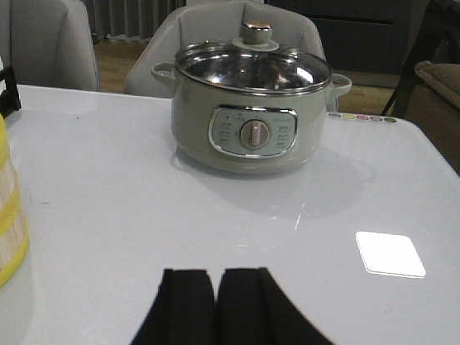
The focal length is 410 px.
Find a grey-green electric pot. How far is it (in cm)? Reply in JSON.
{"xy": [251, 95], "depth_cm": 52.5}
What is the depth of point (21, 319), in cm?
38.0
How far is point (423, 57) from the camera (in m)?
1.93
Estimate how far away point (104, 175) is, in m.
0.59
